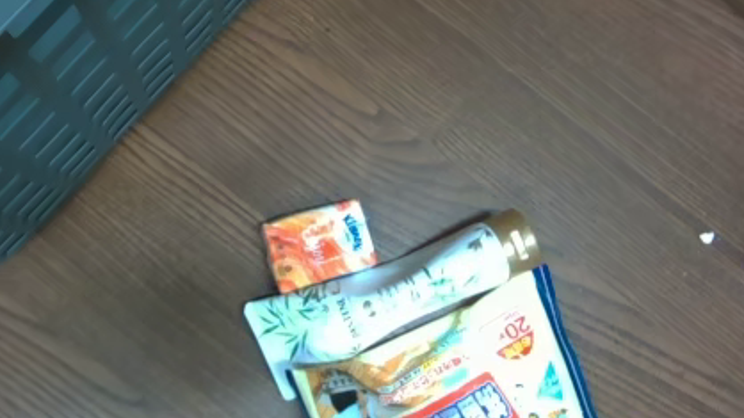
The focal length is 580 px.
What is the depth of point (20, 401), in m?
0.423
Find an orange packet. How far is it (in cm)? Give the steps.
Pixel: (319, 241)
Opposite edges: (270, 259), (367, 230)
Size in pixels = sqrt((367 - 270)^2 + (259 - 230)^2) = 101 px
True size: about 7.3 cm
Distance from the camera = focal length * true size / size in pixels = 580 * 7.3 / 101 = 41.9 cm
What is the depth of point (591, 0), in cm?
47.1
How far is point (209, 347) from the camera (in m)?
0.436
